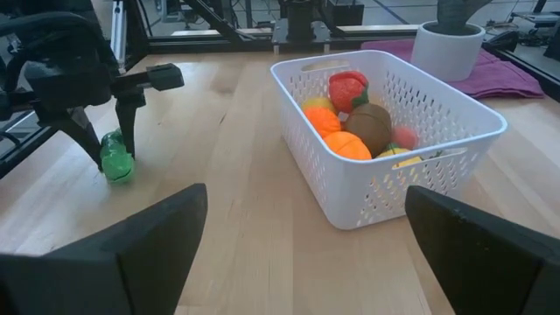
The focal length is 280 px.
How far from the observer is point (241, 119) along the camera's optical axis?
399 millimetres

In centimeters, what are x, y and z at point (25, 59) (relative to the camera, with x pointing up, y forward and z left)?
(8.3, 24.3, 21.7)

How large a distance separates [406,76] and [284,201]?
0.623 feet

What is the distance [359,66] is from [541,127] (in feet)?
0.81

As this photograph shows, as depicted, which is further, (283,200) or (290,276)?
(283,200)

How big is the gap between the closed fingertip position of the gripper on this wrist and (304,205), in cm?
16.6

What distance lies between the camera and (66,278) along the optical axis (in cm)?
4.8

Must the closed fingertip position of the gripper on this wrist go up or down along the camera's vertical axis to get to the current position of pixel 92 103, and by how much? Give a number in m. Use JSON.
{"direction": "up", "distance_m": 0.065}

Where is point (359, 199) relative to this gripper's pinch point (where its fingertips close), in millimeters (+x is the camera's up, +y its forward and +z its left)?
(-14, 107, -51)

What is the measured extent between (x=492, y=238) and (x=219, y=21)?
62.5cm

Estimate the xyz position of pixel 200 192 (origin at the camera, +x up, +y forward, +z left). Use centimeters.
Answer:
(-1.3, 10.2, 2.8)

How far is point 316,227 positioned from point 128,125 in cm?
22.6

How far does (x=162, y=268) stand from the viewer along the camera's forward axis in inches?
3.02

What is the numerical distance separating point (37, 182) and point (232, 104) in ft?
0.84

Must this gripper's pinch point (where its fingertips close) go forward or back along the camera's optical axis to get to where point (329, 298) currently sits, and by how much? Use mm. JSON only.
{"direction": "forward", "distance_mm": 87}

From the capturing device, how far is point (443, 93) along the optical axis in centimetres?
26.6

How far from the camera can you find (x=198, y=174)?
1.024 feet

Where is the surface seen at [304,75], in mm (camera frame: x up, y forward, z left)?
(93, 332, -30)

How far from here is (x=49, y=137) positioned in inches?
15.37

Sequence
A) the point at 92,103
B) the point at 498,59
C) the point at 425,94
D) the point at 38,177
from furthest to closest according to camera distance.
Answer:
the point at 498,59
the point at 38,177
the point at 425,94
the point at 92,103

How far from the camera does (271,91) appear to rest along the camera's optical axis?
465 mm

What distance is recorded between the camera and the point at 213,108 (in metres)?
0.43

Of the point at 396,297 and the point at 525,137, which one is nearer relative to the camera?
the point at 396,297

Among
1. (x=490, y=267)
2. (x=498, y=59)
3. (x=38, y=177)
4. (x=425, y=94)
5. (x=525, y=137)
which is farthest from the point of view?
(x=498, y=59)

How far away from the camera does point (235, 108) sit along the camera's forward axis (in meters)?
0.43

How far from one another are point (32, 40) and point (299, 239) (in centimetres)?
28.0

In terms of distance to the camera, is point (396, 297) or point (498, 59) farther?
point (498, 59)
